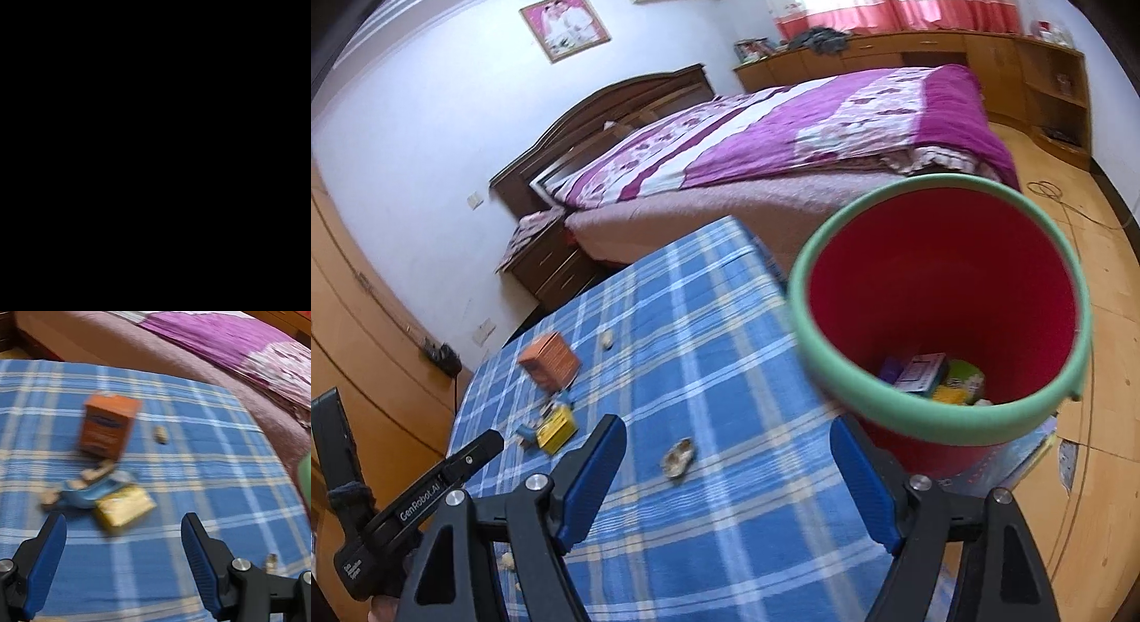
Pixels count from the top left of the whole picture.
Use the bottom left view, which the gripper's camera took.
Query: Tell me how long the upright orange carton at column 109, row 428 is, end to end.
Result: Approx. 62 mm.
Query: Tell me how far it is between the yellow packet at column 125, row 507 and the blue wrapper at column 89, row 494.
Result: Approx. 31 mm.
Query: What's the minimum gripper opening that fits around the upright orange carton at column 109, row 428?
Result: Approx. 44 mm.
